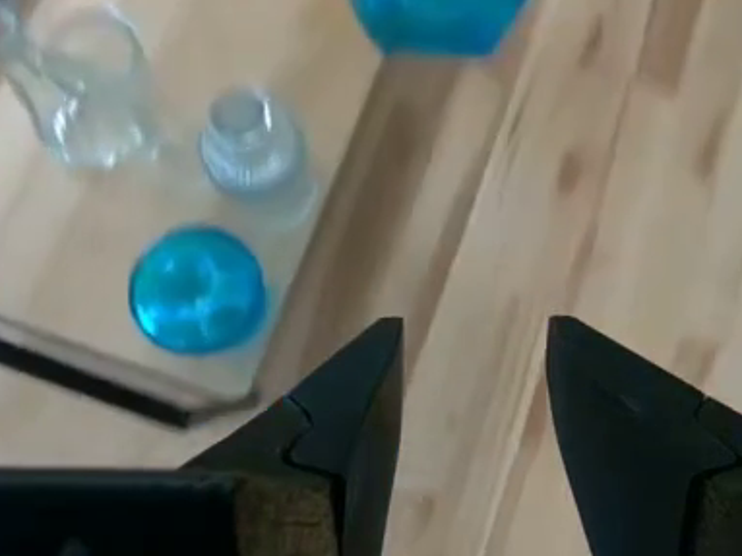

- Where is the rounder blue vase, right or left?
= left
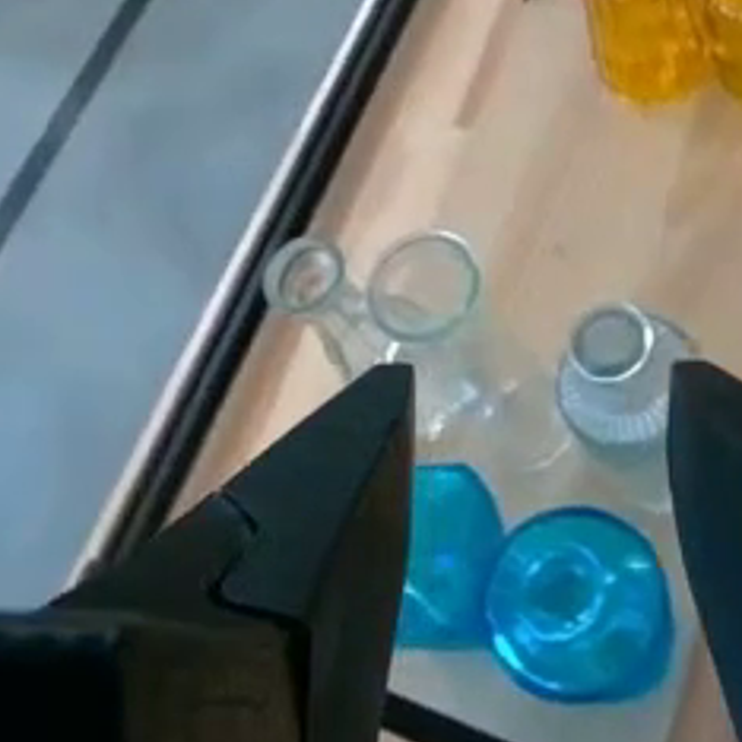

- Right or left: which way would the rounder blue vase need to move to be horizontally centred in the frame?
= left
